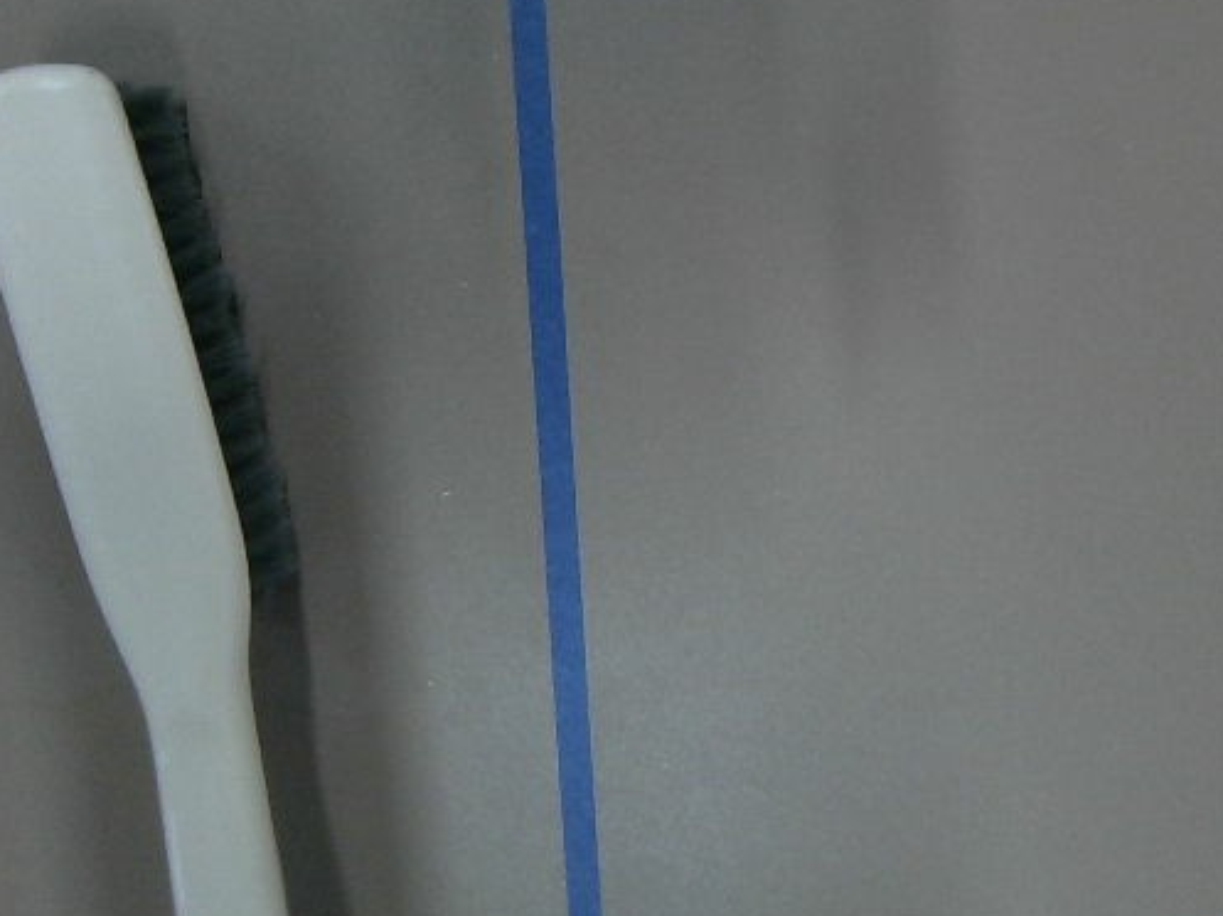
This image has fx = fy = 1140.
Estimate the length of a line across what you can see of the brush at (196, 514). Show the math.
Actual span ≈ 5.7 cm
Endpoints: (78, 547), (285, 491)
Span in pixels = sqrt((285 - 78)^2 + (547 - 491)^2) = 214 px
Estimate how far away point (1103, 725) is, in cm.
34.9
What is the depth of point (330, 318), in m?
0.321
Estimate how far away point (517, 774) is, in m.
0.338
